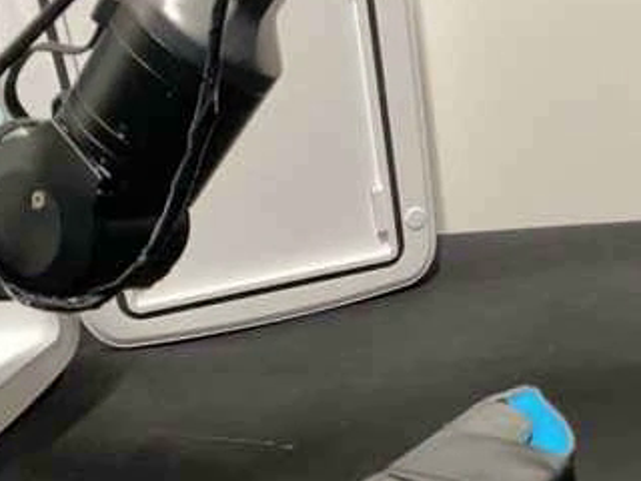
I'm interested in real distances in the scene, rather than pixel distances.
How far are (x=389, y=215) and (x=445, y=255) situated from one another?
9.2 centimetres

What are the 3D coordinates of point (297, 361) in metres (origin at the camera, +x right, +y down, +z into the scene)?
(-0.015, 0.079, 0.577)

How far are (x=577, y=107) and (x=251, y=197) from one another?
268 millimetres

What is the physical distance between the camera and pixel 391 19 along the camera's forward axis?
62.2 cm

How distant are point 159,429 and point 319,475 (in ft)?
0.399

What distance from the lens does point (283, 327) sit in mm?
638

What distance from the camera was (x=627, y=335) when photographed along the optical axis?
1.742 feet

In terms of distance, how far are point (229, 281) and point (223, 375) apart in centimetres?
9.4

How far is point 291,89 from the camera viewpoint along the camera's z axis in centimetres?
62.5

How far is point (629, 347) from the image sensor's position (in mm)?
516

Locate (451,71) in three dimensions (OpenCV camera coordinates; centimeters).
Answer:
(10.4, -13.3, 71.6)

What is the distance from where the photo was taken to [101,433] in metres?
0.524

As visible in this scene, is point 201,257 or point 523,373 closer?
point 523,373

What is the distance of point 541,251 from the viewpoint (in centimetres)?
69.8

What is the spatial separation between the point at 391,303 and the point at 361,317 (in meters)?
0.029

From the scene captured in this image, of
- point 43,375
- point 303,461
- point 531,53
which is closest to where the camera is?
point 303,461

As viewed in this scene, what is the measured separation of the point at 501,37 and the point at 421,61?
64mm

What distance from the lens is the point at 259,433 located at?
0.492 metres

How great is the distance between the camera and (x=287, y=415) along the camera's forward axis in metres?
0.507

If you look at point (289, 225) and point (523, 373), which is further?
point (289, 225)

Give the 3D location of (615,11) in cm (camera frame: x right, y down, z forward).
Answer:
(22.1, -17.0, 67.5)

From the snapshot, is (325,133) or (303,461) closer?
(303,461)

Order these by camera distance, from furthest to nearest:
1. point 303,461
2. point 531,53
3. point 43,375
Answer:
point 531,53 > point 43,375 > point 303,461
